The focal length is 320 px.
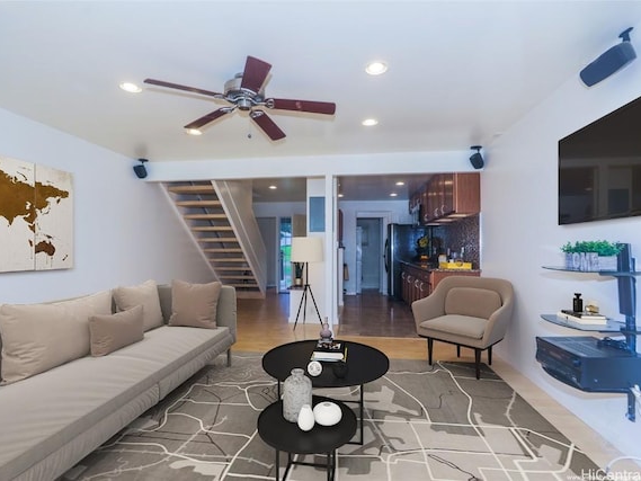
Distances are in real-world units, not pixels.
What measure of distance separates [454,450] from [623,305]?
4.25 feet

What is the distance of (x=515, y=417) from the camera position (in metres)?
2.40

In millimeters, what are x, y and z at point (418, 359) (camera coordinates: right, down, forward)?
(1069, 1311, 3554)

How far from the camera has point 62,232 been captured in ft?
11.2

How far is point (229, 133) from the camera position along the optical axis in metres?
3.55

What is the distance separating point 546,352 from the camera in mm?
2108

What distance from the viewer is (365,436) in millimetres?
2142

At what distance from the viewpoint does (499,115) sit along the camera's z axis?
3.12 m

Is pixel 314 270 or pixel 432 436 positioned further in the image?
pixel 314 270

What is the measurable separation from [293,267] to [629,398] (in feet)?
18.4

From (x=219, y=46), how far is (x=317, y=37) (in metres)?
0.62

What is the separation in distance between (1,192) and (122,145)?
145 cm

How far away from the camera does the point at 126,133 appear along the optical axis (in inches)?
140

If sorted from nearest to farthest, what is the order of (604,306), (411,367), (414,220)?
1. (604,306)
2. (411,367)
3. (414,220)

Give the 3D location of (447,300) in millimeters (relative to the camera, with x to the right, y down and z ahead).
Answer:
(1445, 682, 3702)

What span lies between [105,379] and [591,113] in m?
3.61

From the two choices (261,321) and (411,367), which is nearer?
(411,367)

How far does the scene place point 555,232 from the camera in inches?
105

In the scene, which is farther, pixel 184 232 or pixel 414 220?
pixel 414 220

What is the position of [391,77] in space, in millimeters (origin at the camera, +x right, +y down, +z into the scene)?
(523, -1210, 2399)

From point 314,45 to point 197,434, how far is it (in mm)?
2658

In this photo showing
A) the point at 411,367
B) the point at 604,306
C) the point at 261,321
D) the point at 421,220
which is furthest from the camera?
the point at 421,220

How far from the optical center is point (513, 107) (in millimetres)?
2960
